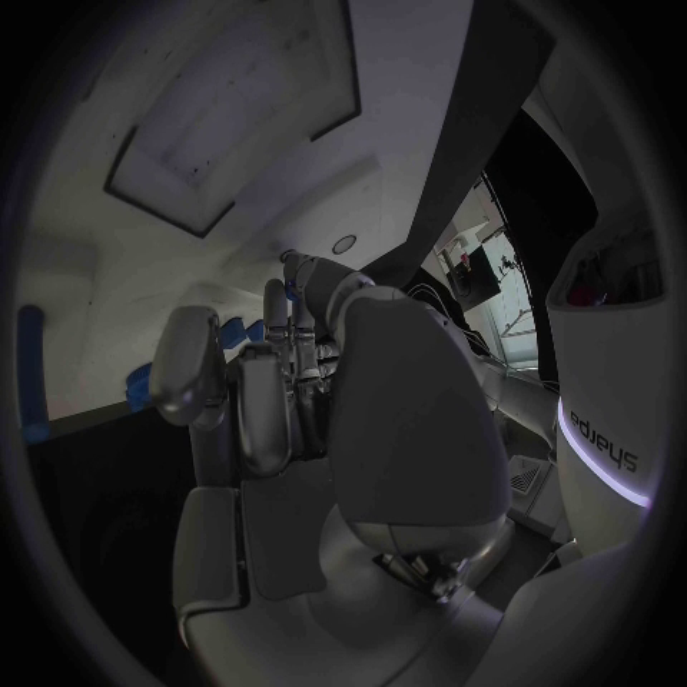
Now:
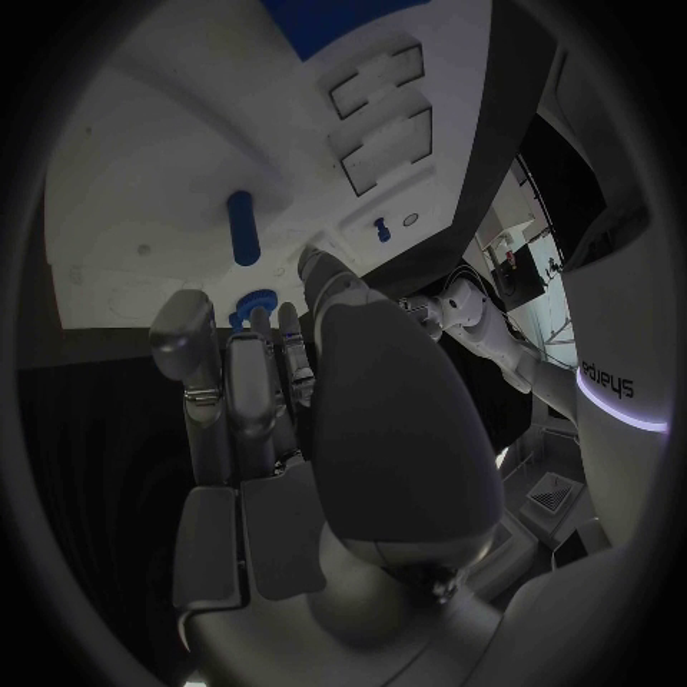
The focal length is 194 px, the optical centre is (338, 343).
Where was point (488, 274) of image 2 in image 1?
[443, 277]
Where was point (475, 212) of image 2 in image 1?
[438, 222]
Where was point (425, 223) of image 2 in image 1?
[371, 244]
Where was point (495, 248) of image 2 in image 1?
[450, 251]
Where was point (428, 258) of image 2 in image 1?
[378, 278]
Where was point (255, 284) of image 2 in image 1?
[134, 362]
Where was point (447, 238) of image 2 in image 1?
[399, 255]
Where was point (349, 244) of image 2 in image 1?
[254, 289]
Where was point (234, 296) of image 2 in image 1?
[116, 378]
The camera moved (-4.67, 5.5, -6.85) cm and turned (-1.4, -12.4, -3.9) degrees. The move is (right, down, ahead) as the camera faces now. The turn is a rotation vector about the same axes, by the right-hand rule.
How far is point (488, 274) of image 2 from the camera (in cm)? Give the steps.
In image 1: (443, 277)
Lens distortion: too large to triangulate
Depth ≈ 127.9 cm
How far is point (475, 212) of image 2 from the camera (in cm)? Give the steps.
In image 1: (438, 222)
Lens distortion: too large to triangulate
Depth ≈ 26.1 cm
